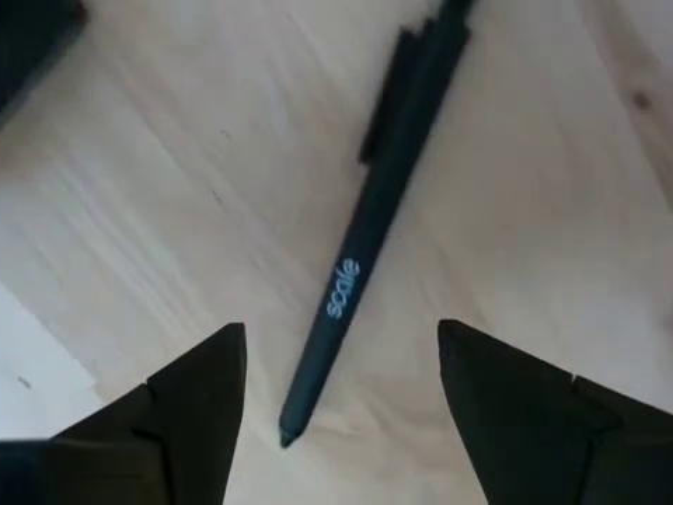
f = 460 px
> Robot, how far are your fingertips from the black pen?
about 6.7 cm
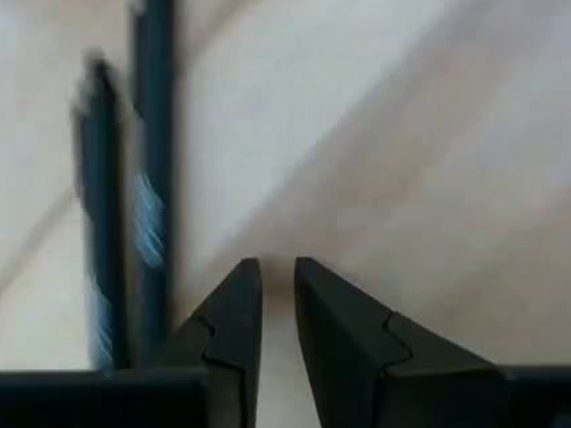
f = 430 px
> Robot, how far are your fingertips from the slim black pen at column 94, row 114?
about 5.9 cm
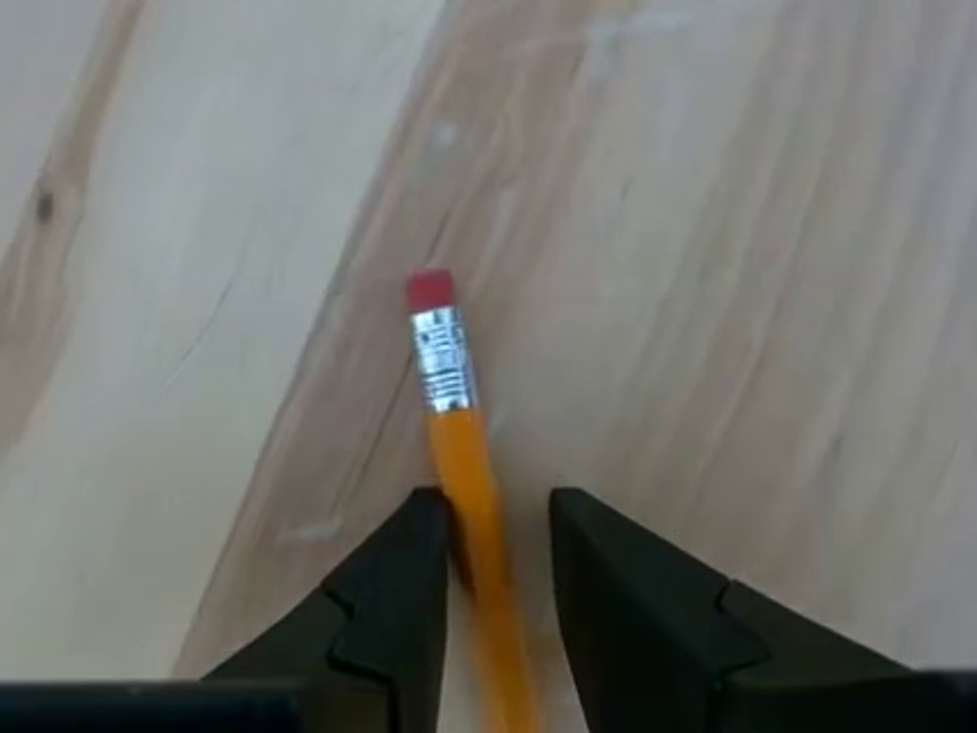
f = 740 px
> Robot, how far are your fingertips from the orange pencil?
about 3.3 cm
